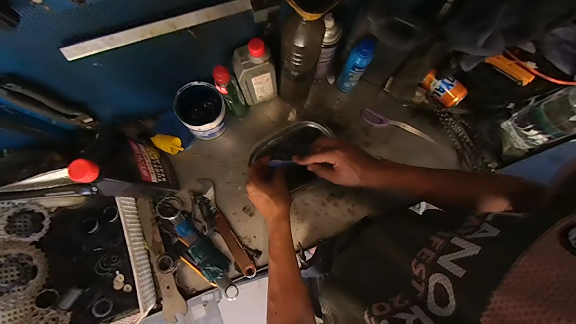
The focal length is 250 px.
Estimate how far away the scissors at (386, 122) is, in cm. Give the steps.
Edge pixels: (360, 112), (437, 143)
Real size across the view: about 20.6 cm
Size in the image = sqrt((437 - 360)^2 + (143 - 112)^2) = 83 px
Depth = focal length * real size / size in the image = 250 * 20.6 / 83 = 62.0 cm
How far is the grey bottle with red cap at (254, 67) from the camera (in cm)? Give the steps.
Edge pixels: (251, 39), (271, 99)
Real size across the view: about 13.7 cm
Size in the image = sqrt((271 - 251)^2 + (99 - 39)^2) = 63 px
Depth = focal length * real size / size in the image = 250 * 13.7 / 63 = 54.4 cm
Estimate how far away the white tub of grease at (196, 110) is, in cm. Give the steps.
Edge pixels: (200, 80), (200, 139)
Real size across the view: about 13.5 cm
Size in the image = 139 - 80 = 59 px
Depth = focal length * real size / size in the image = 250 * 13.5 / 59 = 57.2 cm
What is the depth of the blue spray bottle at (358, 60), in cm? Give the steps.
Edge pixels: (374, 37), (339, 90)
Real size across the view: about 14.6 cm
Size in the image = sqrt((374 - 339)^2 + (90 - 37)^2) = 64 px
Depth = focal length * real size / size in the image = 250 * 14.6 / 64 = 57.0 cm
